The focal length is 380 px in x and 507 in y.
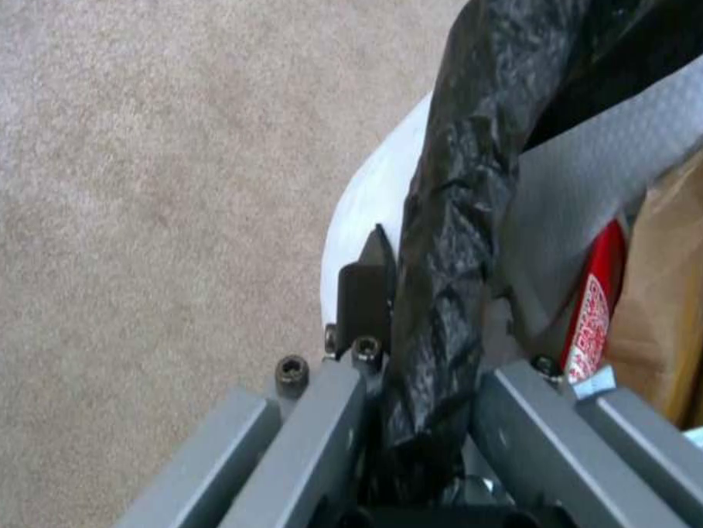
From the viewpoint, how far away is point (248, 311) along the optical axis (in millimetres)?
468

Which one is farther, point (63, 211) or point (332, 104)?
point (332, 104)

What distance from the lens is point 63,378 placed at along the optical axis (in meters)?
0.371

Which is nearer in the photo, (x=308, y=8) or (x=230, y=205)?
(x=230, y=205)

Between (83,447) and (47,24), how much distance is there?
37.9 centimetres

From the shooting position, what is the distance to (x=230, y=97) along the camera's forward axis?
1.769 ft

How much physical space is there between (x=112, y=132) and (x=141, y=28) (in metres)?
0.132

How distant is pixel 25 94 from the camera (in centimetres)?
42.5

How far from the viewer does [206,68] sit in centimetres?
53.5

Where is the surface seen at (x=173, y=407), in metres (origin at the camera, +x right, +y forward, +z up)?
(-0.190, 0.405, -0.115)

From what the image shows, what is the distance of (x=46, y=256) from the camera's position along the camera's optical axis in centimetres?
39.2

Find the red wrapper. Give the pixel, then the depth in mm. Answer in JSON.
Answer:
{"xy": [593, 319], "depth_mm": 138}

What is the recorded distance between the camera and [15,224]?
0.388m

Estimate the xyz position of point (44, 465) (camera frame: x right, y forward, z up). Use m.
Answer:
(-0.282, 0.348, -0.139)

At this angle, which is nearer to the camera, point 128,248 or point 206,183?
point 128,248

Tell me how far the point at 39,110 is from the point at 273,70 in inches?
11.73

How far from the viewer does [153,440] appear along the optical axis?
1.276 ft

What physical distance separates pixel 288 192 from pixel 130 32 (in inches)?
10.25

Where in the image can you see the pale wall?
(366,203)
